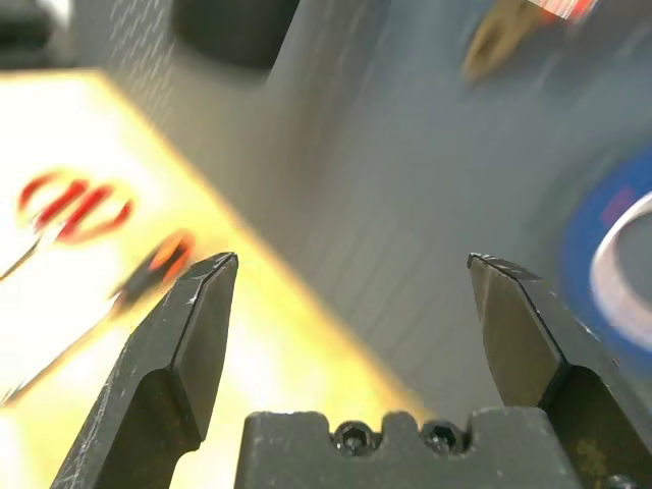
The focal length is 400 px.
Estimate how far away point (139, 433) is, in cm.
7.1
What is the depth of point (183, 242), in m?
0.380
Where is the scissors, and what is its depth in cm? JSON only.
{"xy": [79, 193], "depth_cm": 39.5}
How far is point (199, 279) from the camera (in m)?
0.103
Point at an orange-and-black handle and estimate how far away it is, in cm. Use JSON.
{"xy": [166, 262], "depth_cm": 35.2}
